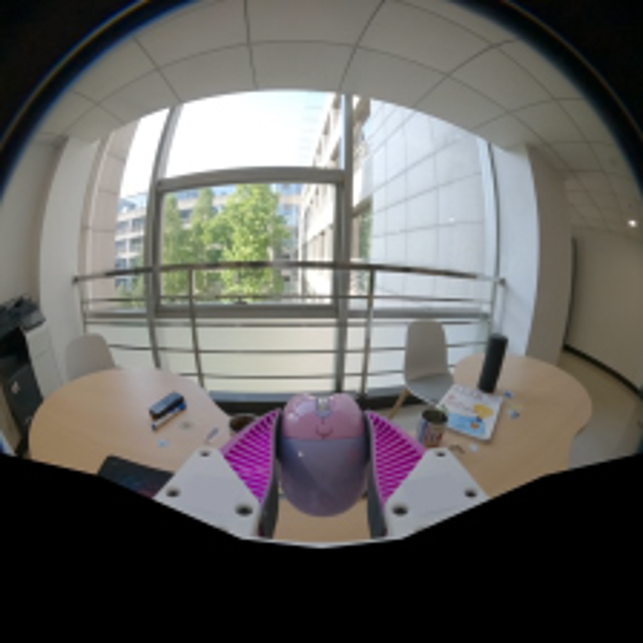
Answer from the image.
* **closest between the spot at (294, 124) and the spot at (477, 256):** spot at (294, 124)
* **the spot at (380, 380) distance to camera (centimetres):** 200
* **distance between the spot at (477, 256) and the spot at (466, 294) (centimetres):** 39
